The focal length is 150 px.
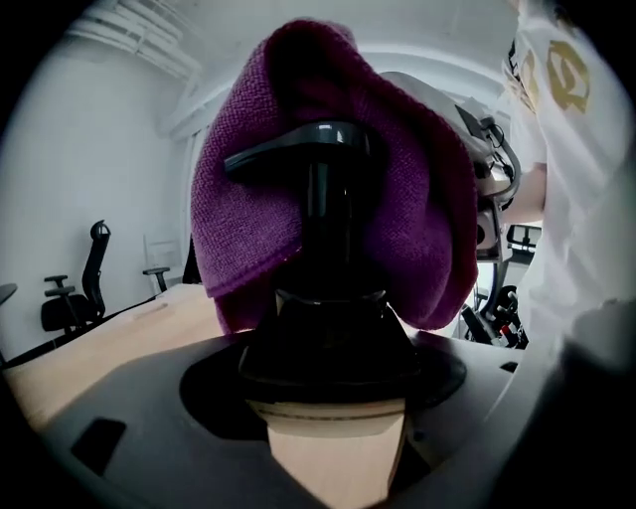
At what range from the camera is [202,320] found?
0.901 feet

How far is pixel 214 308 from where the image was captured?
0.33 meters
